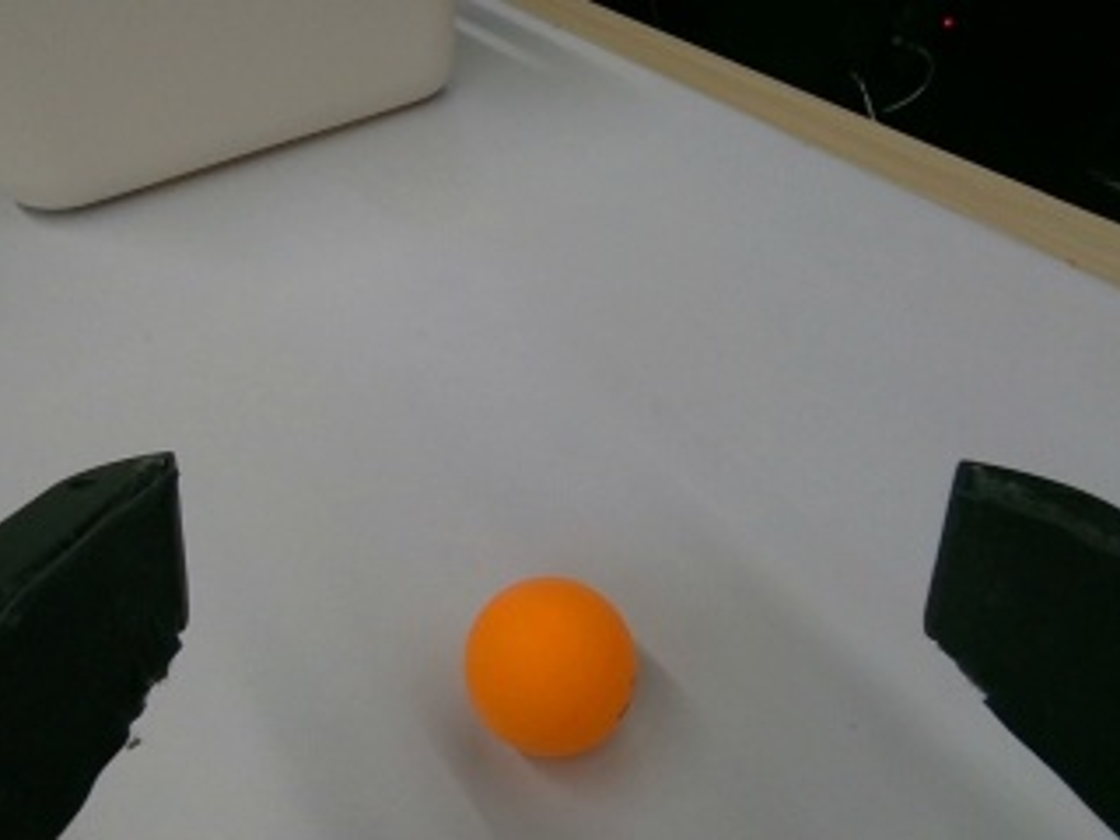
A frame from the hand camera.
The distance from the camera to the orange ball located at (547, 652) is 161 mm.
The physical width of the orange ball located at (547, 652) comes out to 37 mm.
